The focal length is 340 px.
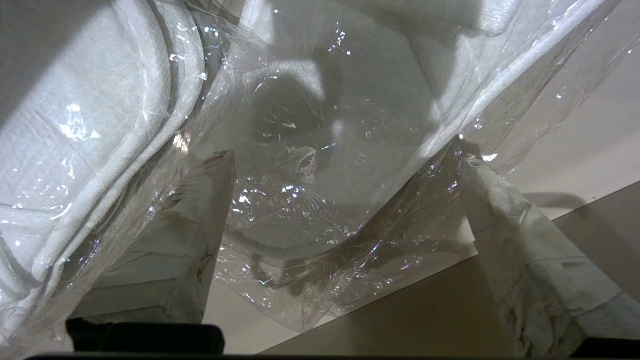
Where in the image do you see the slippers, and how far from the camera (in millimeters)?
(76, 125), 131 millimeters

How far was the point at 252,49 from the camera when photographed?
0.406 ft

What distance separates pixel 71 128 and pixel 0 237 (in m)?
0.07

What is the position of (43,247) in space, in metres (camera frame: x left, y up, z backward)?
(0.129, -0.031, -0.156)

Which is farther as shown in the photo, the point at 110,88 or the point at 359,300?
the point at 359,300

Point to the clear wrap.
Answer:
(307, 203)

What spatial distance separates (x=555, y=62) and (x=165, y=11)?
0.14 metres

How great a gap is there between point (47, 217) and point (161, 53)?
0.301 ft

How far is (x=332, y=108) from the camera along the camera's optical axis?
13.4cm

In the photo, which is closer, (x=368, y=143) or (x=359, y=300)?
(x=368, y=143)

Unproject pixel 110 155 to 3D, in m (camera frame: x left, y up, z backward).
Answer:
(0.086, 0.010, -0.139)

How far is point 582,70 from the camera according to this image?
123 mm

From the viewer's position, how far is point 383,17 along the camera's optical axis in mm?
114

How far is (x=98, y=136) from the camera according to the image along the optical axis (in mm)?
135

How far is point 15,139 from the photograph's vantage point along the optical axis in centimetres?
12.9

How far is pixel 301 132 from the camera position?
0.14 metres

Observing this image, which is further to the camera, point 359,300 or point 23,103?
point 359,300

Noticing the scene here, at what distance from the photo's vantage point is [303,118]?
5.37 inches

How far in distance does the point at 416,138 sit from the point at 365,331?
0.12 m
